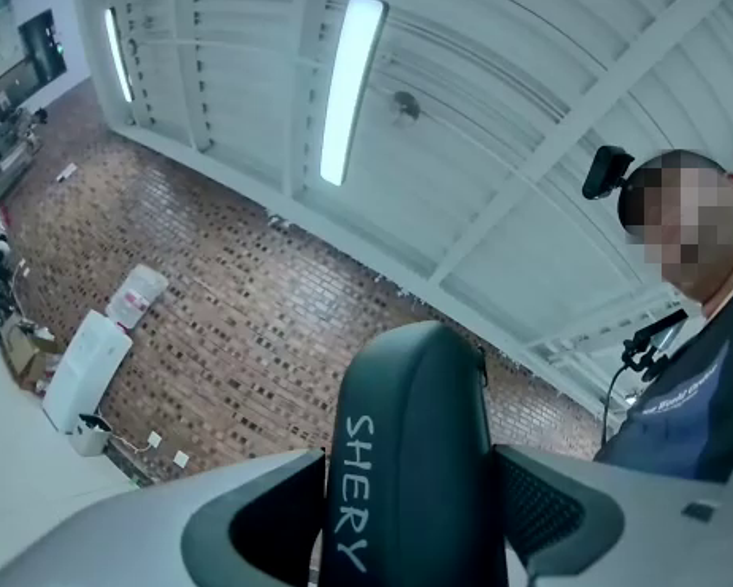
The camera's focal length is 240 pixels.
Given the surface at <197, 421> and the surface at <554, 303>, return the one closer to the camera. surface at <197, 421>
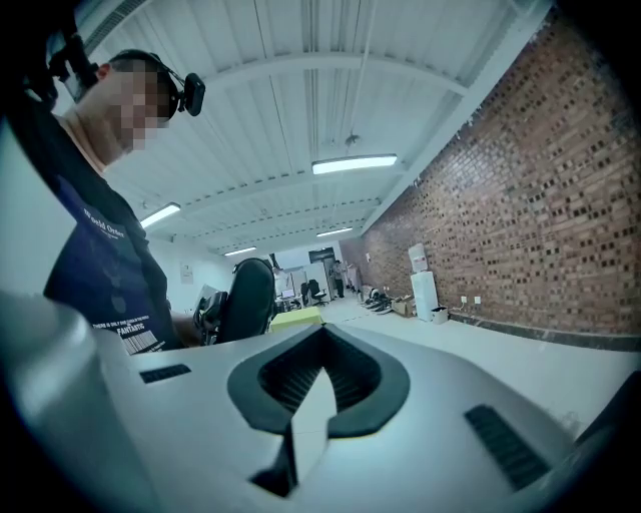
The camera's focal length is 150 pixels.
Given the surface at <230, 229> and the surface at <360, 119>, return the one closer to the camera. surface at <360, 119>
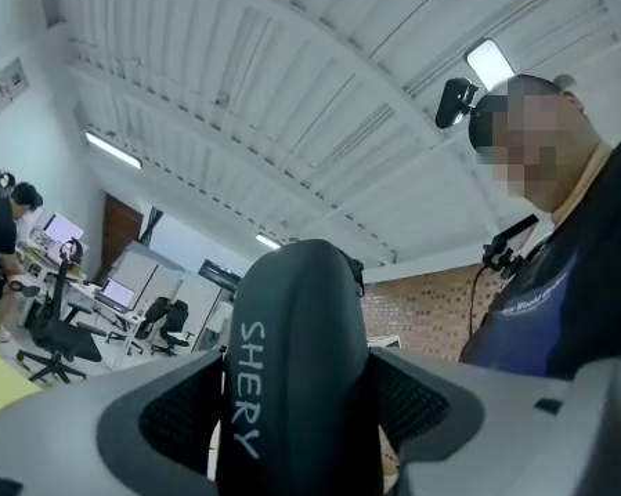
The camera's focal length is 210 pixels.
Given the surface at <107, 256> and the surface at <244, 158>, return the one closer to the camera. surface at <244, 158>
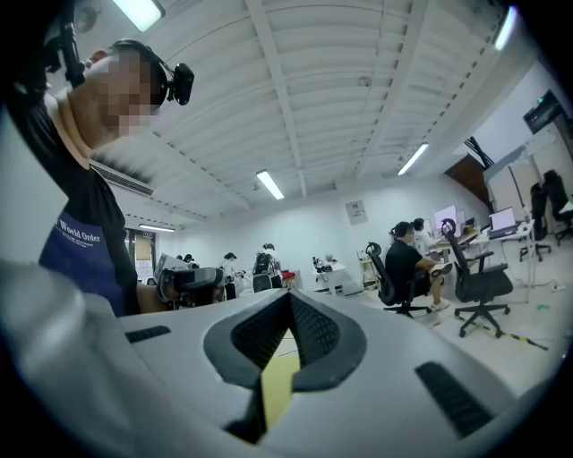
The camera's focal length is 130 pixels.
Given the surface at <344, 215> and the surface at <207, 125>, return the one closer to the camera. surface at <207, 125>
